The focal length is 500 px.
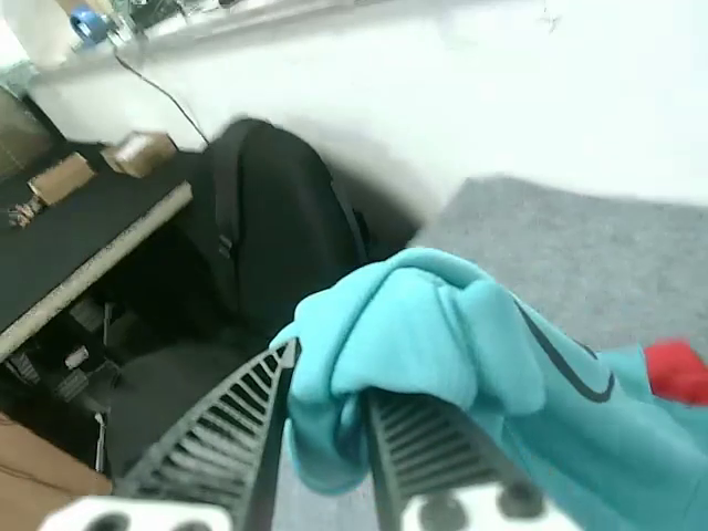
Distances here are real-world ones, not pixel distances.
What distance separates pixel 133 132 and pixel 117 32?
1.041 feet

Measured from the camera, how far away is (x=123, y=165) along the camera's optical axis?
1293 millimetres

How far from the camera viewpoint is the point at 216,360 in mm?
821

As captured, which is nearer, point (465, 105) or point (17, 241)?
point (465, 105)

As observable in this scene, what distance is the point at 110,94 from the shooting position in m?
1.265

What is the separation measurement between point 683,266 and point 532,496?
422 millimetres

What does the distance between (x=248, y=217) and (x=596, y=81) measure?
1.721ft

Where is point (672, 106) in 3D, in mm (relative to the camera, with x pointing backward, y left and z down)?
(-410, -263, -131)

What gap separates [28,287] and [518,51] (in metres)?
1.045

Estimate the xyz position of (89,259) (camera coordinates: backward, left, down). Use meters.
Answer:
(-1.031, 0.540, -0.015)

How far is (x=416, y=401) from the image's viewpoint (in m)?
0.105

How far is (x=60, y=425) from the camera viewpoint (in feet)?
5.508

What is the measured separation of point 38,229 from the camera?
131.6 centimetres

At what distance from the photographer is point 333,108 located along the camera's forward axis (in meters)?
0.706

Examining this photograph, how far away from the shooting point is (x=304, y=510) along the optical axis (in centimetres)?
39.6

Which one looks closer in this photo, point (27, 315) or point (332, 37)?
point (332, 37)

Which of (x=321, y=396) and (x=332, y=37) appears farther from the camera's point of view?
(x=332, y=37)
